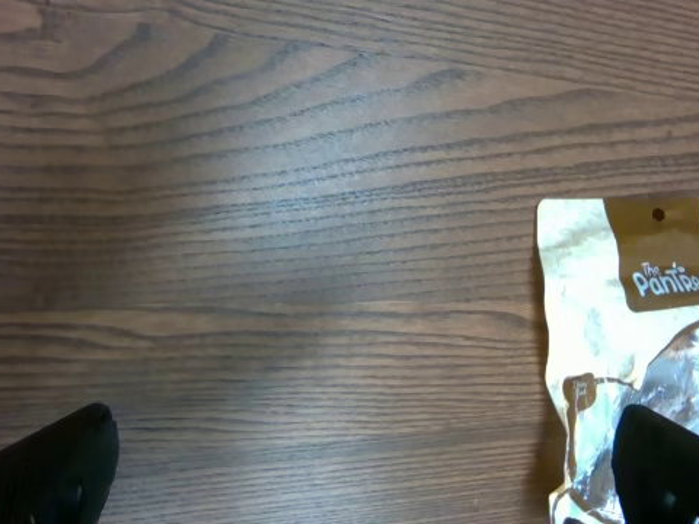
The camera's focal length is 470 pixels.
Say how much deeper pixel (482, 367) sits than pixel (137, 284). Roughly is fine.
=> about 52 millimetres
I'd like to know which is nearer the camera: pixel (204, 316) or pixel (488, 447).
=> pixel (204, 316)
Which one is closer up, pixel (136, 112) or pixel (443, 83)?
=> pixel (136, 112)
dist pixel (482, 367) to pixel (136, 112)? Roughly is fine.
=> about 213 millimetres
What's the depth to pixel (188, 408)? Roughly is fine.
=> about 222 millimetres
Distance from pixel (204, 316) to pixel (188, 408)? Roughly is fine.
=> about 45 millimetres
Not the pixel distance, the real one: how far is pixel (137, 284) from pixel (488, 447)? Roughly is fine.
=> about 207 millimetres
